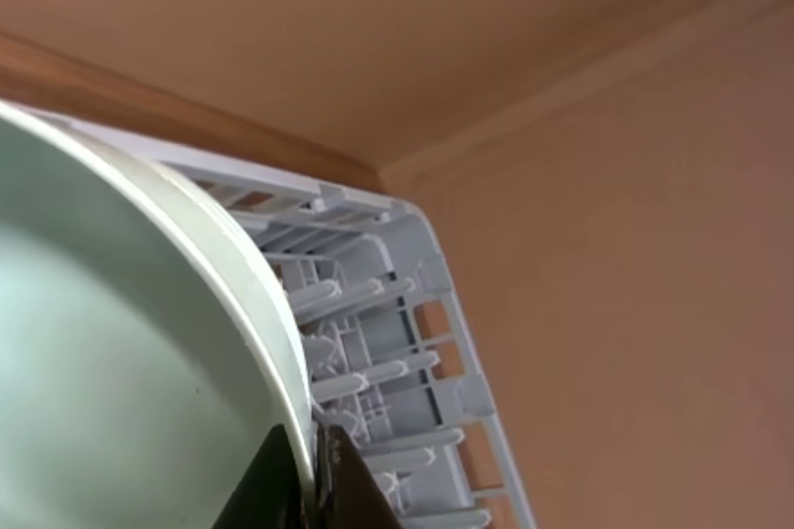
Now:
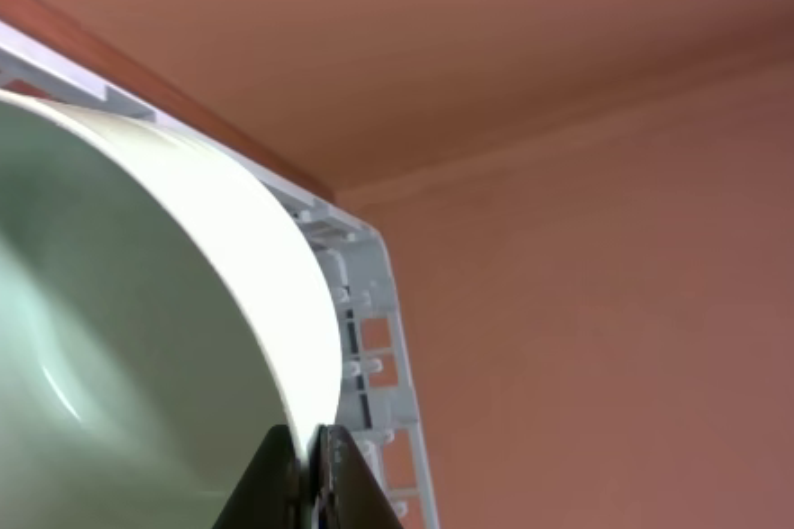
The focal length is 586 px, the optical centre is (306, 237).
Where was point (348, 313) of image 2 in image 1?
[398, 301]
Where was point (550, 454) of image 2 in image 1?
[662, 426]
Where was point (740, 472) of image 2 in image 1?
out of view
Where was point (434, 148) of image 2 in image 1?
[475, 101]
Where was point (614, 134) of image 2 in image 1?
[687, 43]
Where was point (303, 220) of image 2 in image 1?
[316, 209]
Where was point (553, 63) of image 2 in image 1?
out of view
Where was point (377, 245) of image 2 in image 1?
[418, 221]
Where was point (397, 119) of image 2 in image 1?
[422, 77]
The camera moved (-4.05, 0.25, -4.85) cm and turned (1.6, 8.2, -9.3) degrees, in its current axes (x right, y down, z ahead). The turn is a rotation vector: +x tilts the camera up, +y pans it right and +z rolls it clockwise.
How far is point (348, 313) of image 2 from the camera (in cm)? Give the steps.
Same point in image 1: (398, 301)
Lens distortion: small
With the camera's turn undone = (398, 301) rotated by (-1.6, -8.2, 9.3) degrees = (301, 324)
Shift in x = 301 - 348 = -47 px
Pixels from centre = 301 - 306 = -5 px
Depth = (focal length * move right - pixels from centre * move ahead) / shift = (586 * (-4.05) - (-5) * (-4.85)) / (-47) = (-2373.3 - 24.25) / (-47) = -2397.55 / (-47) = 51.0 cm
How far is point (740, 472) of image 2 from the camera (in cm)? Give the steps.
Same point in image 1: out of view, so can't triangulate
Depth by eye ~ 51.1 cm
